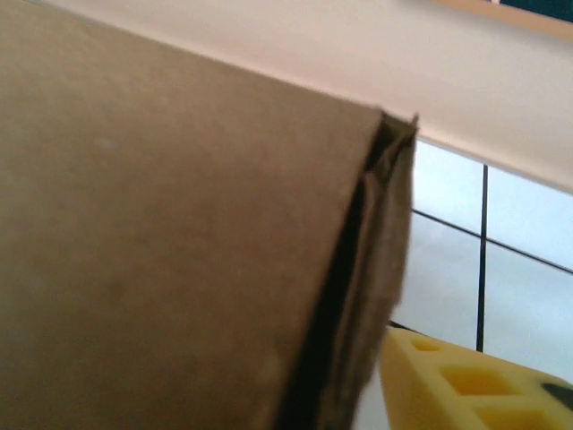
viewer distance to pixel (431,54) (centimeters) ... 31.8
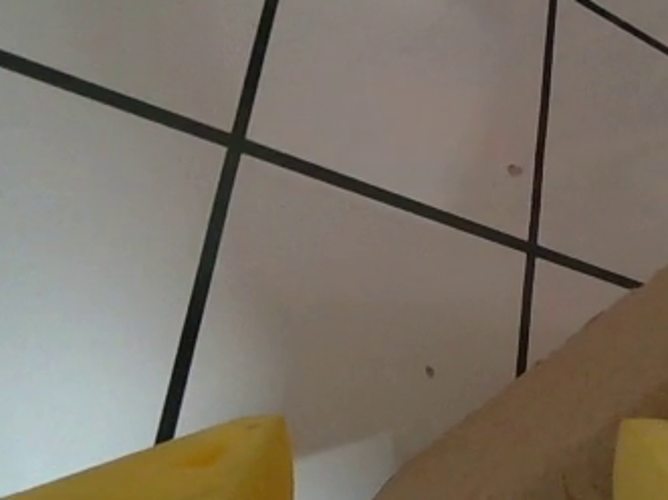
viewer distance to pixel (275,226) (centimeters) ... 20.6
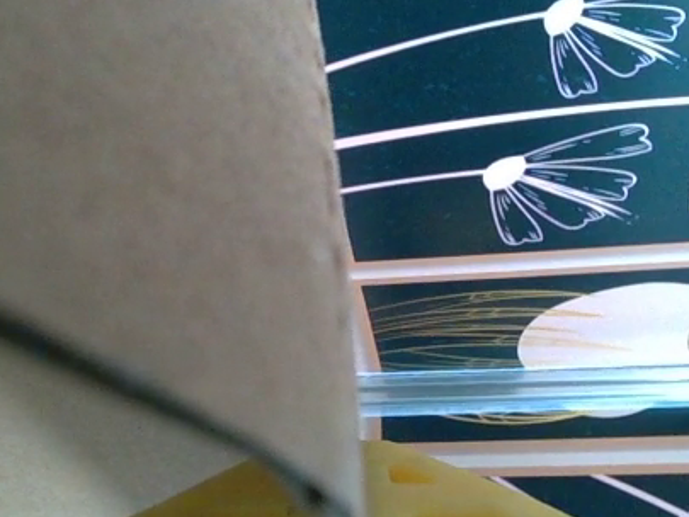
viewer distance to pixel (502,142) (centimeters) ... 50.3
